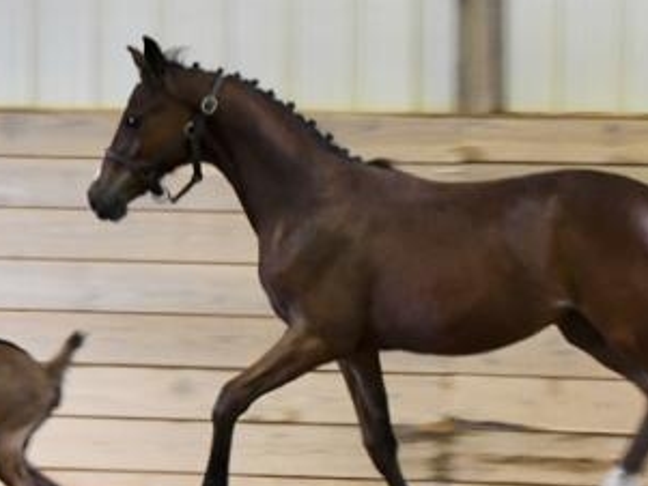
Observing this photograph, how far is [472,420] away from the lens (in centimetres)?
1420

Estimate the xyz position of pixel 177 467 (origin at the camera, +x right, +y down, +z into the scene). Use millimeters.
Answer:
(-553, 850, 14525)

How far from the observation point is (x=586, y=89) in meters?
14.5

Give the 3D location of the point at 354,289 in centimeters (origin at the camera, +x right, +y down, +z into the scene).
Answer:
(9, 14, 1196)

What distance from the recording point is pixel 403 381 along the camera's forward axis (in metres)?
14.3

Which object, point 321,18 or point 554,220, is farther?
point 321,18

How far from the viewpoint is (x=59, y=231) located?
14708mm

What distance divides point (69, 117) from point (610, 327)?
3.67 metres

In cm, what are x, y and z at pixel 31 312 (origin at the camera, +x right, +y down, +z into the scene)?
(-112, 27, 1471)

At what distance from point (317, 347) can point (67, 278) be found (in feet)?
9.88

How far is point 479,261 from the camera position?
11.9m

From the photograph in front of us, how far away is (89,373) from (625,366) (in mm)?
2879

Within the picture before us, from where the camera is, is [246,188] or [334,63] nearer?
[246,188]

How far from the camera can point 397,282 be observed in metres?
12.0

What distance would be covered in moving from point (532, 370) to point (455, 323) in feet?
7.24

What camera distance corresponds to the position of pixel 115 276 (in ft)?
48.0

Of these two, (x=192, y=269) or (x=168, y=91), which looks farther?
(x=192, y=269)

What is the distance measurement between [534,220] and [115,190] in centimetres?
142

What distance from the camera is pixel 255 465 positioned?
14.5 meters

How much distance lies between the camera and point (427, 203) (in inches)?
478

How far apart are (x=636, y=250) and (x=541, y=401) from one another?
2.59m
